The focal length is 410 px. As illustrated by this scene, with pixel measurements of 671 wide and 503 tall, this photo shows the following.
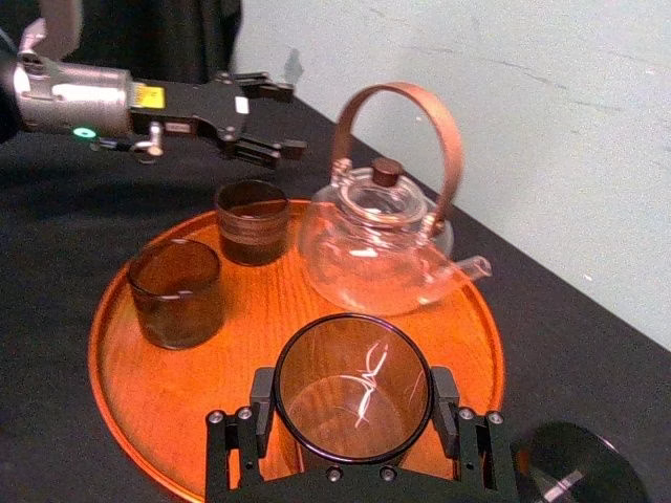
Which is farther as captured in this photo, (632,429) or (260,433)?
(632,429)

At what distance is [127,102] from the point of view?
33.9 centimetres

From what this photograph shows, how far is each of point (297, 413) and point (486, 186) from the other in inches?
16.71

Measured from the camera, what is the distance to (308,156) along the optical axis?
62.4 cm

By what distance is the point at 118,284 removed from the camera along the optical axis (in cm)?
35.4

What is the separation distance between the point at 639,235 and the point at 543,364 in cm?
16.7

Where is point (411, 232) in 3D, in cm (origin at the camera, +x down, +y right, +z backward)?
(-2.1, 6.1, -34.3)

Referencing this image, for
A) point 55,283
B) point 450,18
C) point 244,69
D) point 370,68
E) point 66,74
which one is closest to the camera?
point 66,74

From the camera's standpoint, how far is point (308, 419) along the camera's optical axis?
7.67 inches

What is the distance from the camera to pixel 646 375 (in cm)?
36.3

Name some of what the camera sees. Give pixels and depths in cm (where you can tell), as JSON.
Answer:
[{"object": "tray", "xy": [125, 366], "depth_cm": 30.3}, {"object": "glass", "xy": [350, 388]}]

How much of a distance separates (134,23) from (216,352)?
895mm

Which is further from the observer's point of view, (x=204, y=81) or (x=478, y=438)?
(x=204, y=81)

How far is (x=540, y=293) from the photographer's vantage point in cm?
43.6

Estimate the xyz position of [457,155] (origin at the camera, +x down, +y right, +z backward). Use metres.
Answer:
(-0.074, 0.086, -0.296)

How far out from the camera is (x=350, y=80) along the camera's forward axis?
2.257 feet

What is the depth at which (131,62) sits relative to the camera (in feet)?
3.07

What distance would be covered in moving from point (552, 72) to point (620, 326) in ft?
0.88
